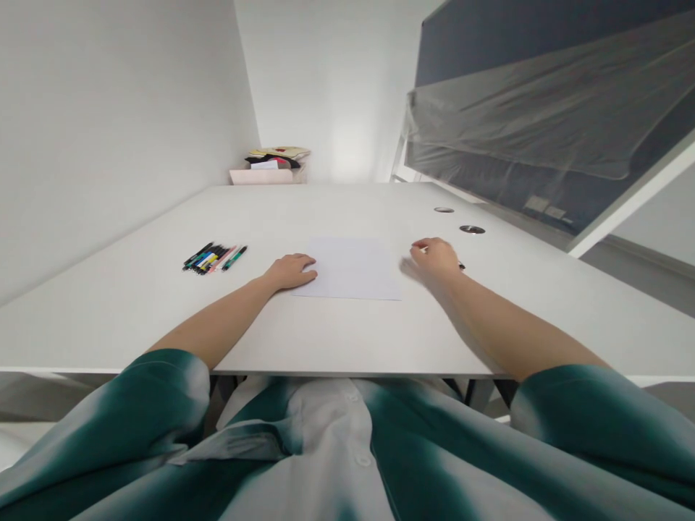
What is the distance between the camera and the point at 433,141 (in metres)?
1.353

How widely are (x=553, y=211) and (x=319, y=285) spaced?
85.1 centimetres

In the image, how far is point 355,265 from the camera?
1.744 ft

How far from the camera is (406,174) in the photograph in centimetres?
208.6

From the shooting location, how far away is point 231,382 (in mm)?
471

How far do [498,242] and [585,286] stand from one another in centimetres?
22.3

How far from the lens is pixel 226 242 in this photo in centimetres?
61.6

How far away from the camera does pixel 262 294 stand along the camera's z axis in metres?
0.375

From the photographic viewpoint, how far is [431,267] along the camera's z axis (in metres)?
0.456

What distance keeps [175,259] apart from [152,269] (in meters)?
0.059

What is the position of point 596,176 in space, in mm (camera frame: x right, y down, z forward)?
(602, -274, 662)

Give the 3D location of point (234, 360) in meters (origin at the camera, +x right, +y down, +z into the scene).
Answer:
(-0.216, 0.255, 0.399)

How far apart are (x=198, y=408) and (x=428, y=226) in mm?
792

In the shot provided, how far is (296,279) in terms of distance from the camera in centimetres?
44.4

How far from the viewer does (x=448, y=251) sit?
482 mm

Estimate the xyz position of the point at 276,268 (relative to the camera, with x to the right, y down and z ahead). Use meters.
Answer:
(-0.146, 0.021, 0.439)

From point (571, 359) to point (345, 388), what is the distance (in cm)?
26.6

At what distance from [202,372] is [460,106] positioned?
1537 mm
